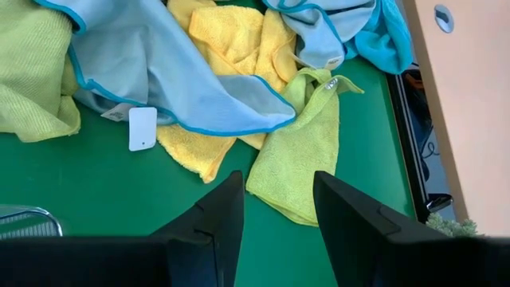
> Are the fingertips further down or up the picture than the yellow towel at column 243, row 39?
In the picture, the fingertips appear further down.
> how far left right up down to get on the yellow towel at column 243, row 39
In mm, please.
Adjust 26 mm left and 65 mm up.
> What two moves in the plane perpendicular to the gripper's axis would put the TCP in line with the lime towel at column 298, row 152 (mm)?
Shift 57 mm right and 96 mm down.
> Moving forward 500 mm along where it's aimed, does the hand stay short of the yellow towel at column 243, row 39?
No.
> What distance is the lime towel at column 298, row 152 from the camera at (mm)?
393 mm from the camera.
